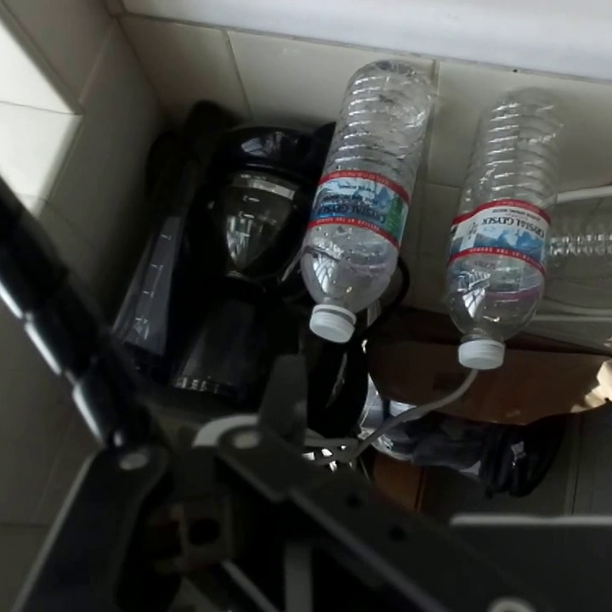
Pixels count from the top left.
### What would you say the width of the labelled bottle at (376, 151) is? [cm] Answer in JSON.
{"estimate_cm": 6.2}

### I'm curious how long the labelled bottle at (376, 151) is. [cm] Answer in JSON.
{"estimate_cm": 20.1}

